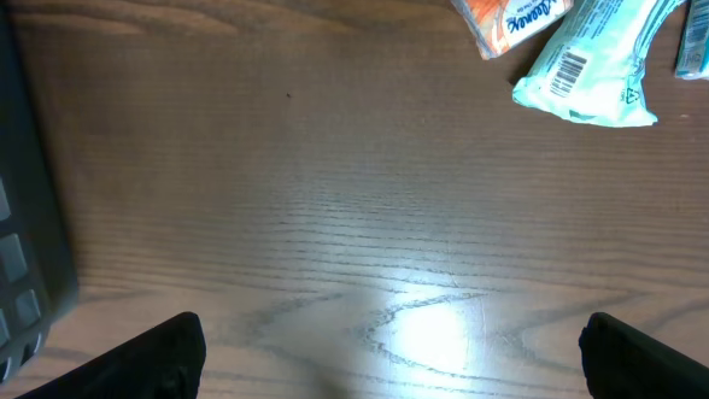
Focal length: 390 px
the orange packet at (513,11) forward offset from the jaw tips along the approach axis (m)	0.161
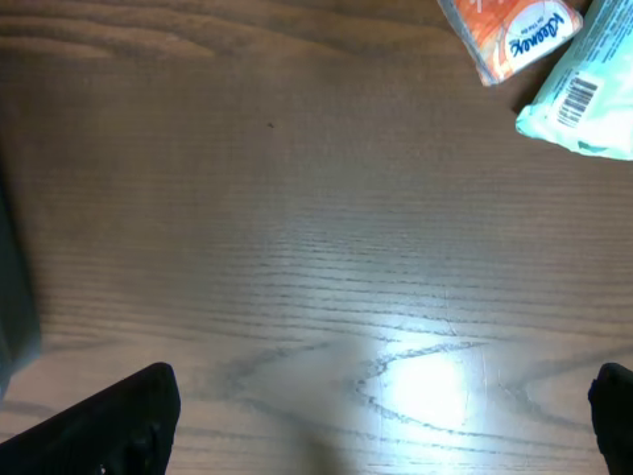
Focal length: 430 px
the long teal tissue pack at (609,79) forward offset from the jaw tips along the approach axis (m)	0.152
